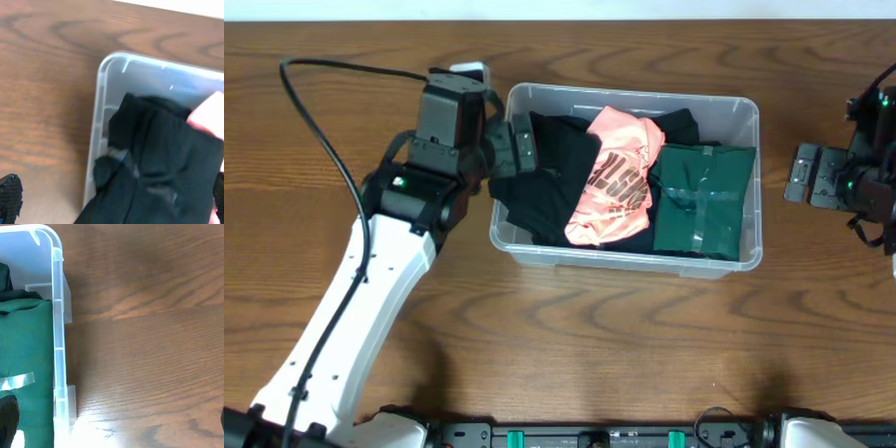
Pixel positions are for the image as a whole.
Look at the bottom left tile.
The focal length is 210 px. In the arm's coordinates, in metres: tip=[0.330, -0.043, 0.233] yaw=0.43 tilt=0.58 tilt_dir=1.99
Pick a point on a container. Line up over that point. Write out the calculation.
Container: at (58, 319)
Where the gripper would land: (118, 381)
Error right in the picture: about -0.063 m
Error up in the picture: about 0.071 m
Picture right, in the arm's axes = (cos(yaw), sin(yaw)) = (cos(0.43), sin(0.43)) = (0.909, 0.417)
Picture up, in the arm's axes = (-sin(yaw), cos(yaw)) = (-0.417, 0.909)
Move = error right * picture right + error up * picture up = -0.063 * (0.909, 0.417) + 0.071 * (-0.417, 0.909) = (-0.087, 0.038) m
Target = tip + move = (0.330, -0.043) + (-0.087, 0.038) = (0.243, -0.005) m
Distance to move = sqrt((-0.087)^2 + 0.038^2) = 0.095 m
Lined up to begin with (within 0.02 m)? 0.095 >= 0.02, so no
